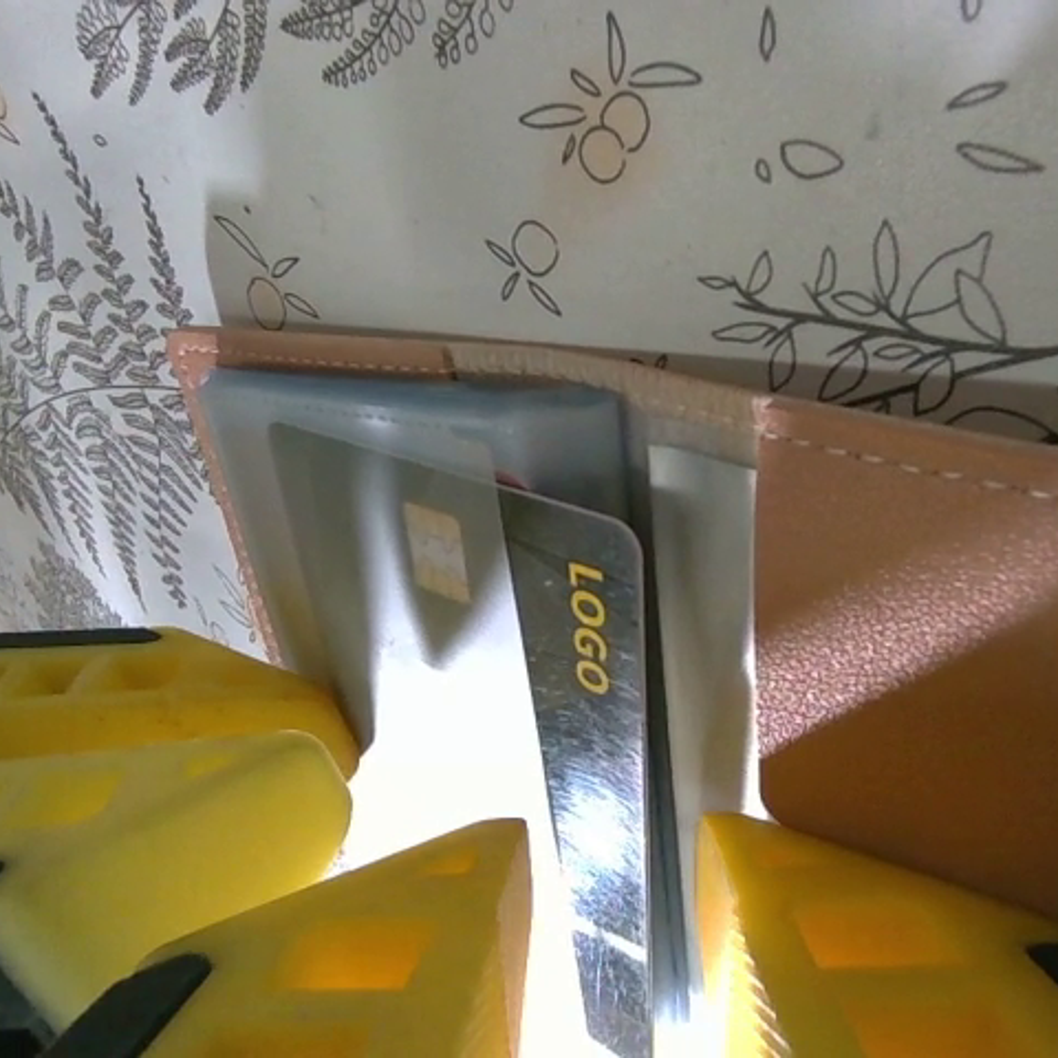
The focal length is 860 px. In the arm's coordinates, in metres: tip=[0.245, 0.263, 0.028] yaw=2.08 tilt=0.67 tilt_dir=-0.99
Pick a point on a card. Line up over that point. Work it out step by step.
Card: at (587, 728)
Where the gripper would land: (639, 830)
Offset right in the image ≈ -0.006 m
Offset up in the image ≈ 0.011 m
Image right, in the arm's axes = (cos(yaw), sin(yaw)) = (cos(2.08), sin(2.08)) = (-0.487, 0.873)
Image up, in the arm's axes = (-sin(yaw), cos(yaw)) = (-0.873, -0.487)
Move = offset right * image right + offset up * image up = -0.006 * (-0.487, 0.873) + 0.011 * (-0.873, -0.487) = (-0.007, -0.011) m
New position = tip + move = (0.245, 0.263) + (-0.007, -0.011) = (0.238, 0.252) m
Distance to move = sqrt((-0.007)^2 + (-0.011)^2) = 0.013 m
Lined up already (within 0.02 m)? 0.013 < 0.02, so yes
